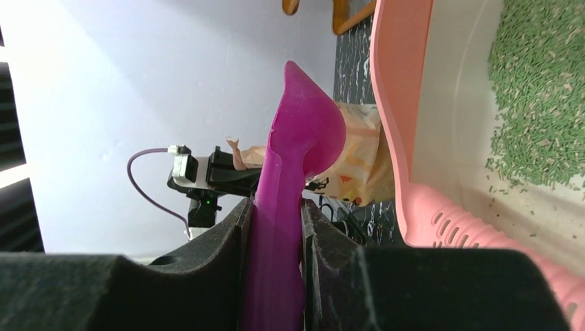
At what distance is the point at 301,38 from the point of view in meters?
0.919

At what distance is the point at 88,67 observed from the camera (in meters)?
0.860

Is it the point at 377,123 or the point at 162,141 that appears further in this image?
the point at 162,141

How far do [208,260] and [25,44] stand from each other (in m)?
1.108

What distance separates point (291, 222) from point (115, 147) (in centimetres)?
98.1

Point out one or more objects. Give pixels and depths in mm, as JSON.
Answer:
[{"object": "scoop", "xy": [298, 148], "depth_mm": 163}, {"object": "litter", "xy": [546, 83], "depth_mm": 250}]

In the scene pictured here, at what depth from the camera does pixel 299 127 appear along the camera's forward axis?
6.69 inches

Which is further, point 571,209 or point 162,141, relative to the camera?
point 162,141

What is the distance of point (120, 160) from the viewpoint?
942mm

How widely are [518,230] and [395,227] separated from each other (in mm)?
254

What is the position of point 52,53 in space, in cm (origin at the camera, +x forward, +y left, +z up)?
(83.8, 68.3, 32.6)

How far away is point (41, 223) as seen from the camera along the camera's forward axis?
95.9 cm

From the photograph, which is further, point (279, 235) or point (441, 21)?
point (441, 21)

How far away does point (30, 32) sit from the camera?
0.817m

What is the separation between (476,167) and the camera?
32.7 cm

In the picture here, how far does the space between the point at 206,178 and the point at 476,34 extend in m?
0.424

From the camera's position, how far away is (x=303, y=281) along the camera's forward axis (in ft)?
0.354

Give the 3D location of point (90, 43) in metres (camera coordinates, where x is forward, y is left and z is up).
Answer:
(0.845, 0.580, 0.357)
